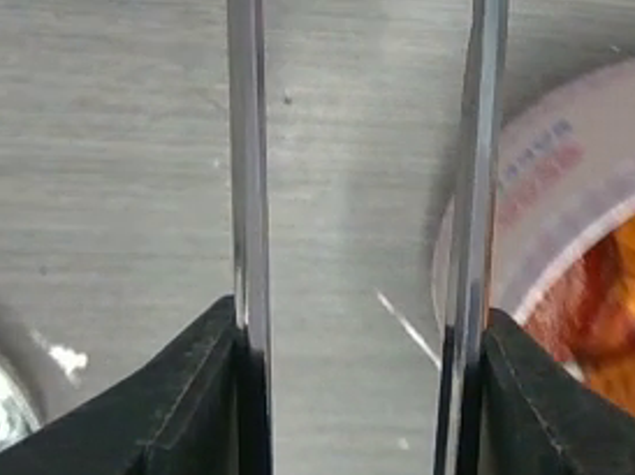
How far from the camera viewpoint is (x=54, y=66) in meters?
0.239

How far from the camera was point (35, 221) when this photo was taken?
25.9 centimetres

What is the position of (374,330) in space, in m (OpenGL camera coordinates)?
(0.018, -0.029, -0.286)

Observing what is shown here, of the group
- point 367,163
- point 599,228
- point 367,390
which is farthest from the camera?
point 367,390

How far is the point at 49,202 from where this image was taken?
25.7 centimetres

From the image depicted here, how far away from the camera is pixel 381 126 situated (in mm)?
255

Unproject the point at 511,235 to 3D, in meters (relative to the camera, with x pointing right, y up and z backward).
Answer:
(0.048, 0.001, -0.223)

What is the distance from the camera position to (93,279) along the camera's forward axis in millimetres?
269

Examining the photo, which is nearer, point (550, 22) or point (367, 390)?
point (550, 22)

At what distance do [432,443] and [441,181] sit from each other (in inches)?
3.85

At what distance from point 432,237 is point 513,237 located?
5.3cm

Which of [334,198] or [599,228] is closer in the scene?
[599,228]

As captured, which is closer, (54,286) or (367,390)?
(54,286)

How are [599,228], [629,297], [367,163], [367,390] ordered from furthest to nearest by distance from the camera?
1. [367,390]
2. [367,163]
3. [629,297]
4. [599,228]

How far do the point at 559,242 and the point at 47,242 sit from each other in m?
0.144

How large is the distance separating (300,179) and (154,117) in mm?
44

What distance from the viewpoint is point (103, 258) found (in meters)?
0.267

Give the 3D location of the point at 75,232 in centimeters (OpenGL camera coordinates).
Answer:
(-6.8, 0.1, -26.2)

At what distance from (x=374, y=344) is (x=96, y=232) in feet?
0.302

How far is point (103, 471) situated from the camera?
0.082 m

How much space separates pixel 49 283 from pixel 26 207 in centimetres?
2.5

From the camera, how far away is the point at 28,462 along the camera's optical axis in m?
0.085

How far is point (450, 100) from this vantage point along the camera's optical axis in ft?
0.829
